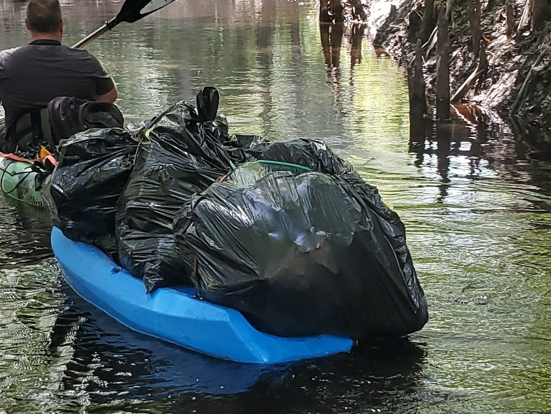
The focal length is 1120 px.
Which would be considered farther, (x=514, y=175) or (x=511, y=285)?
(x=514, y=175)

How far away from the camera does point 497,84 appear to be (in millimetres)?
13232

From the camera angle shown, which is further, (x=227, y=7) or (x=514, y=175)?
(x=227, y=7)

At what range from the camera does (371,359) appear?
17.2 feet

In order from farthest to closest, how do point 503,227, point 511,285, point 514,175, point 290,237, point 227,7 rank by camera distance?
point 227,7
point 514,175
point 503,227
point 511,285
point 290,237

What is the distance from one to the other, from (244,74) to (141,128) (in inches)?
380

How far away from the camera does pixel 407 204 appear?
8428 millimetres

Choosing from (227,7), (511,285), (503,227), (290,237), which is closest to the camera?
(290,237)

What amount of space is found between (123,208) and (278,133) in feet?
18.0

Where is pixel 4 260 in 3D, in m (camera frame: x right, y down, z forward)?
(-1.69, 0.34, 7.10)

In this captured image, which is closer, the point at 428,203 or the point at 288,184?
the point at 288,184

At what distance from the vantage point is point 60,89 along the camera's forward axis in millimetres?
8080

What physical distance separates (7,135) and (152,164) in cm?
302

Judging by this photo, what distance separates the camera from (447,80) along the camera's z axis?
12.4 metres

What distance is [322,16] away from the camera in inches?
891

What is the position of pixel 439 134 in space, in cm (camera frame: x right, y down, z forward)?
(169, -74, 1152)

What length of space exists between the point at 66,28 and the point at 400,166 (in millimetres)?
15031

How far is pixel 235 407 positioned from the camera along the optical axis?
474 cm

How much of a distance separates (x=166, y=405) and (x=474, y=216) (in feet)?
12.5

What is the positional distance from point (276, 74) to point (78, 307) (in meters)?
10.3

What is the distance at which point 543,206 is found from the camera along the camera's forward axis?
8.25 meters

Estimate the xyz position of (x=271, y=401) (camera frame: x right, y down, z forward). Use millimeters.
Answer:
(-14, 839, 4795)

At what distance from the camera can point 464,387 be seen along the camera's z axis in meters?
4.90
